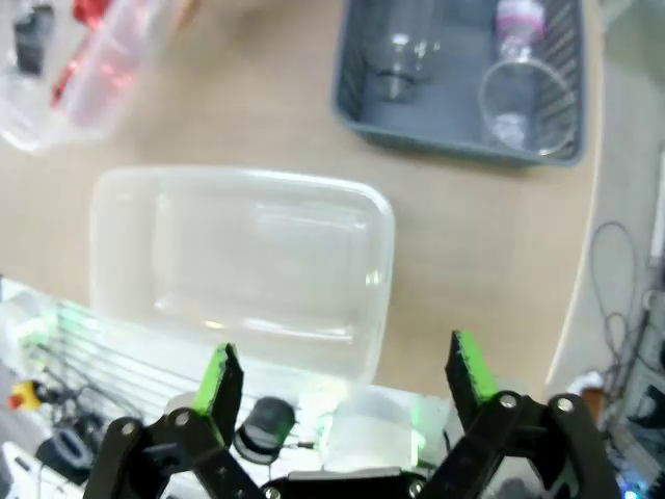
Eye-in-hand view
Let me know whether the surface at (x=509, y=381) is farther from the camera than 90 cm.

no

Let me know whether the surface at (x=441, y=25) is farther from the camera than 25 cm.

yes

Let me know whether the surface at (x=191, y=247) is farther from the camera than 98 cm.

no

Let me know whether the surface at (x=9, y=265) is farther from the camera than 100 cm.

no

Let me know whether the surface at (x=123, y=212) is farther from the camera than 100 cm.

no

